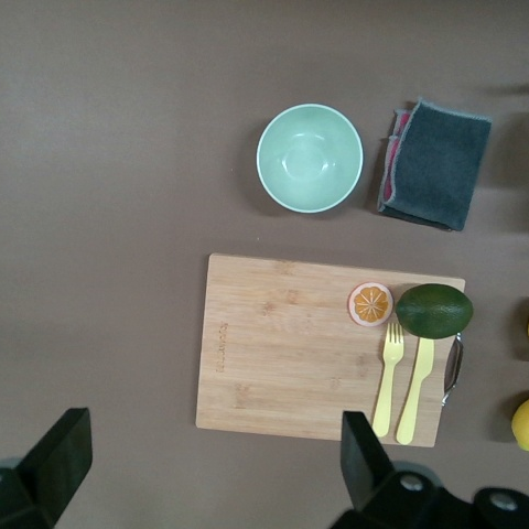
left or right from the gripper to the cutting board @ (288, 363) - Right.
the green bowl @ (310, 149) left-right offset from the gripper axis - 89mm to the right.
the orange slice side relative to gripper (left/right) - Right.
